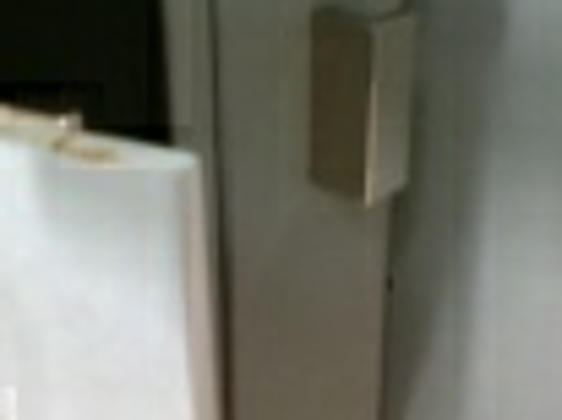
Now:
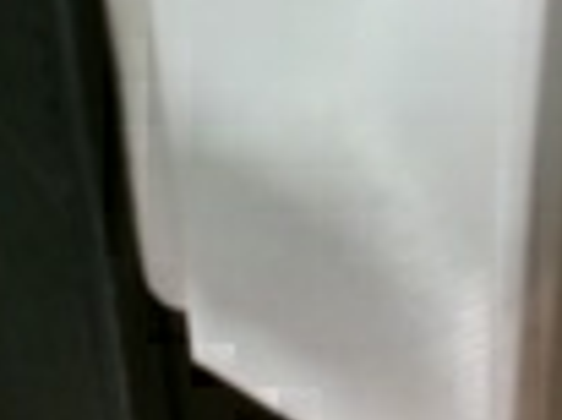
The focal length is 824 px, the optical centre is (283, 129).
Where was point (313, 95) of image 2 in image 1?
[66, 281]
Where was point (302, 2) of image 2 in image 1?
[55, 232]
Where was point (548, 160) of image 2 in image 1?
[195, 313]
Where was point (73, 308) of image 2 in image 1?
out of view
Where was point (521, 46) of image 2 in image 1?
[170, 264]
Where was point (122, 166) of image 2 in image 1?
out of view
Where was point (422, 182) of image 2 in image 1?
[132, 329]
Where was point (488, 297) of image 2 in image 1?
[173, 387]
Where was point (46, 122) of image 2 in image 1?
out of view
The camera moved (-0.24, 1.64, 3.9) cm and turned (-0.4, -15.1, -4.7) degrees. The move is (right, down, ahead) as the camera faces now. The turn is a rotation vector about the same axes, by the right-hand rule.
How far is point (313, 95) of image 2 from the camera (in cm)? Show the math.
Match in image 1: (66, 281)
Lens distortion: small
Without the rotation = (66, 281) rotated by (0.4, 15.1, 4.7) degrees = (277, 261)
Disparity in y = 261 - 95 = 166 px
Pixels from centre = 261 - 129 = 132 px
Depth = (focal length * move down - pixels from centre * move ahead) / disparity = (824 * 1.64 - 132 * 3.9) / 166 = (1351.36 - 514.8) / 166 = 836.56 / 166 = 5.0 cm
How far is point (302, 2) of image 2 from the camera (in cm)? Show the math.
Match in image 1: (55, 232)
Lens distortion: small
Without the rotation = (55, 232) rotated by (0.4, 15.1, 4.7) degrees = (271, 213)
Disparity in y = 213 - 2 = 211 px
Pixels from centre = 213 - 129 = 84 px
Depth = (focal length * move down - pixels from centre * move ahead) / disparity = (824 * 1.64 - 84 * 3.9) / 211 = (1351.36 - 327.6) / 211 = 1023.76 / 211 = 4.9 cm
